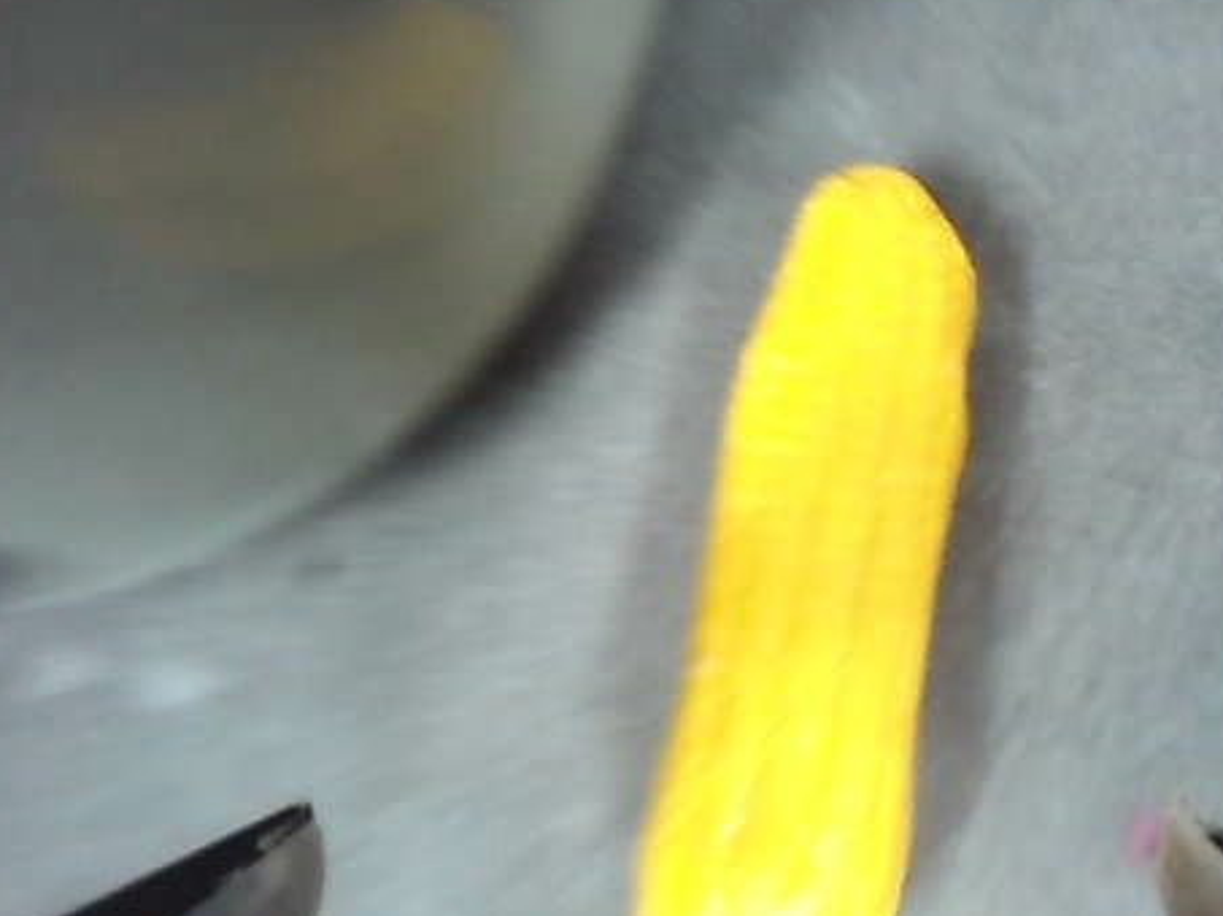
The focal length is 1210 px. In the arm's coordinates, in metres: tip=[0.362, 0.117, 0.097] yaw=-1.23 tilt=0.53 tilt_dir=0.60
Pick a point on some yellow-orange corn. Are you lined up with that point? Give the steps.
Yellow-orange corn: pixel (773, 863)
Spot straight below the gripper: (811, 824)
Offset right in the image ≈ -0.005 m
Offset up in the image ≈ -0.006 m
Image right, in the arm's axes = (cos(yaw), sin(yaw)) = (cos(-1.23), sin(-1.23)) = (0.334, -0.942)
Image up, in the arm's axes = (-sin(yaw), cos(yaw)) = (0.942, 0.334)
Move = offset right × image right + offset up × image up = -0.005 × (0.334, -0.942) + (-0.006) × (0.942, 0.334) = (-0.007, 0.003) m
New position = tip + move = (0.362, 0.117) + (-0.007, 0.003) = (0.355, 0.120) m
Distance to move = √((-0.007)² + 0.003²) = 0.008 m
Lined up (within 0.02 m)? 0.008 < 0.02, so yes
